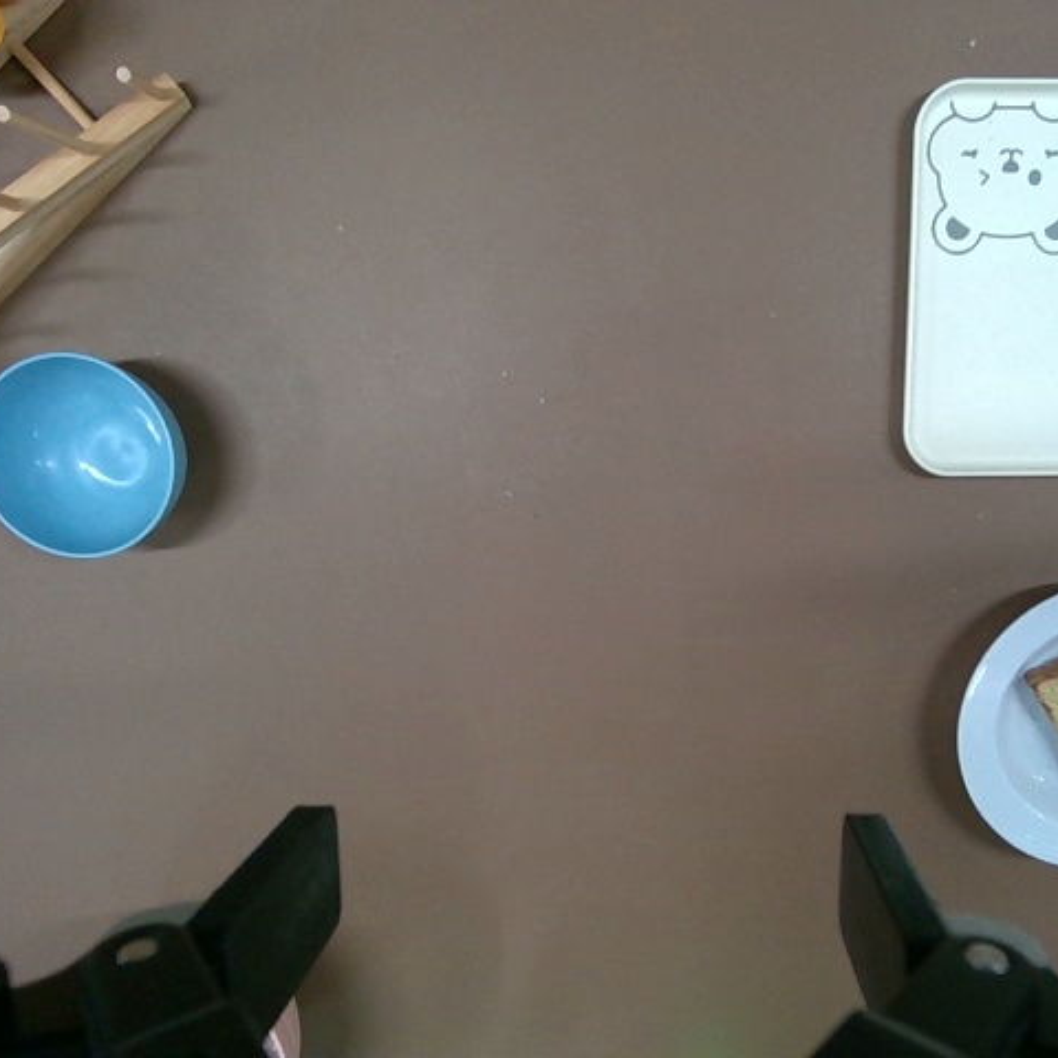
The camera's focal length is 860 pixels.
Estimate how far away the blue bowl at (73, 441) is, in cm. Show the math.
Actual span ~ 13.4 cm
Edge pixels: (20, 537), (127, 376)
Span in pixels = sqrt((127 - 20)**2 + (537 - 376)**2) = 193 px
Depth = focal length * actual span / span in pixels = 860 * 13.4 / 193 = 59.7 cm
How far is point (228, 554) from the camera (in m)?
0.62
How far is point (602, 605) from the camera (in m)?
0.63
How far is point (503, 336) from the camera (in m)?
0.60
